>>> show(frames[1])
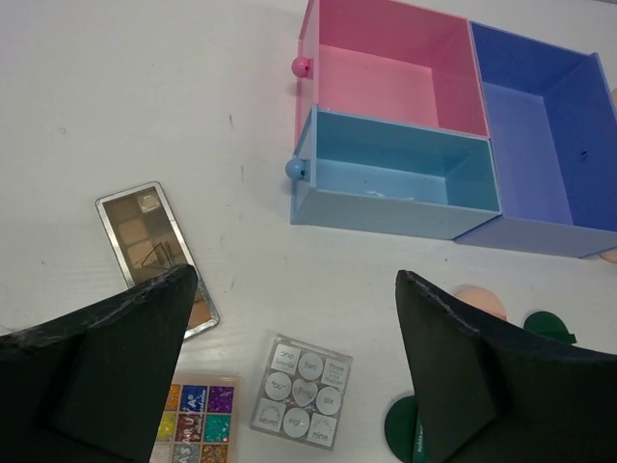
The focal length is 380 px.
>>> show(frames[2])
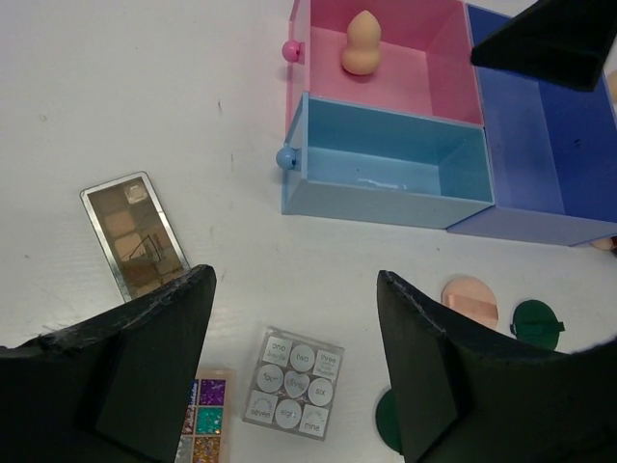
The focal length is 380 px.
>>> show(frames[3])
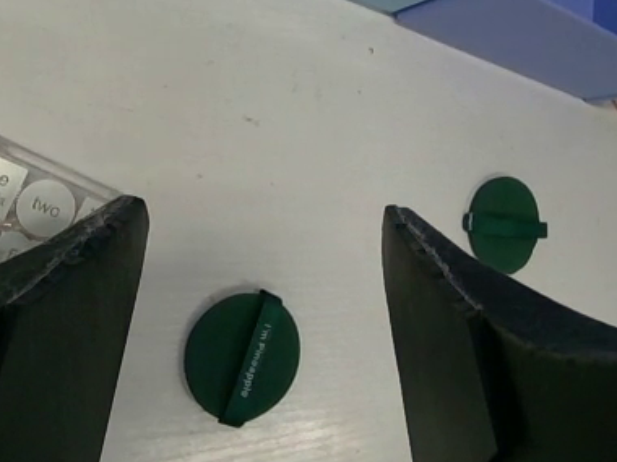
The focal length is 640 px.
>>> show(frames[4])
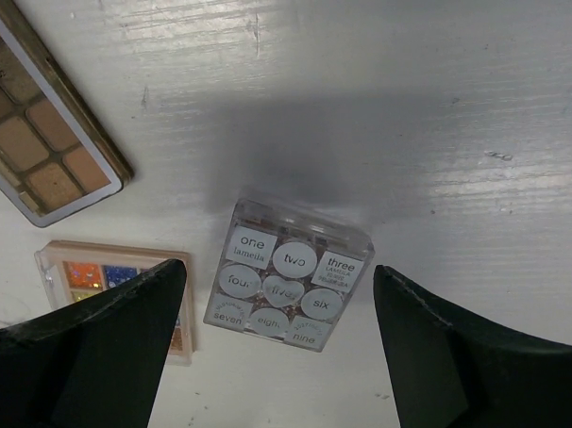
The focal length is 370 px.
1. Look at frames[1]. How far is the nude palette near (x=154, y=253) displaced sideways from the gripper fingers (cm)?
To line the gripper up with the nude palette near (x=154, y=253), it needs to move 11.6 centimeters to the left.
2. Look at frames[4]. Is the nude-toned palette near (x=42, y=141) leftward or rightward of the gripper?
Relative to the end effector, the nude-toned palette near (x=42, y=141) falls on the left.
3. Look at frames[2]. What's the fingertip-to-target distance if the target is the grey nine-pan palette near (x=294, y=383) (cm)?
From the end effector fingertips to the grey nine-pan palette near (x=294, y=383) it is 16.7 centimeters.
